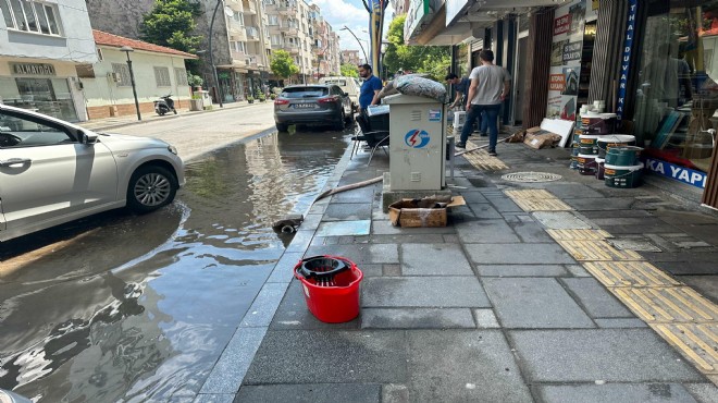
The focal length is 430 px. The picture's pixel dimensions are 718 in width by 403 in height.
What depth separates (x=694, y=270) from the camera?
129 inches

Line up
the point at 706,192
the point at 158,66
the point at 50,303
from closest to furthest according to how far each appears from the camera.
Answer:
the point at 50,303, the point at 706,192, the point at 158,66

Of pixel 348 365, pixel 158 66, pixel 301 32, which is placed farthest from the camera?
pixel 301 32

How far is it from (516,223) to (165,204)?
4665 mm

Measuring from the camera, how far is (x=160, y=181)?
5.93m

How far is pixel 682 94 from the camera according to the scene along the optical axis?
552cm

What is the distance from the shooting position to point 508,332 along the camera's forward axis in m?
2.61

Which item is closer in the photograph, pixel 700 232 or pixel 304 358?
pixel 304 358

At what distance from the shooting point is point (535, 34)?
9445 millimetres

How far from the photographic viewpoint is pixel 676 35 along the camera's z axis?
5.54 meters

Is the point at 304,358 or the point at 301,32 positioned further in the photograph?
the point at 301,32

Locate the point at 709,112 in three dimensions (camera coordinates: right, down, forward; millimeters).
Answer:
(4197, -1061, 5102)

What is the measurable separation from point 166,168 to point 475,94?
574cm

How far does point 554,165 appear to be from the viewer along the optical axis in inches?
287

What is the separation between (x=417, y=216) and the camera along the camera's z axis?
176 inches

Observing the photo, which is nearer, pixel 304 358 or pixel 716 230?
pixel 304 358

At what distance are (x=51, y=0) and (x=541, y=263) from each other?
26.4m

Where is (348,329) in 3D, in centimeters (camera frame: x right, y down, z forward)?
(-7, 82, 272)

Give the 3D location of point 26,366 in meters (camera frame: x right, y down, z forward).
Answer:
(-2.12, 1.05, 2.72)

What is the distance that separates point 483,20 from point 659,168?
293 inches

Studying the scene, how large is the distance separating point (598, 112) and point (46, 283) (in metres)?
7.16

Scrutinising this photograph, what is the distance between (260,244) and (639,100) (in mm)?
5704

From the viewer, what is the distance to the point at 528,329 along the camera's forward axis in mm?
2639
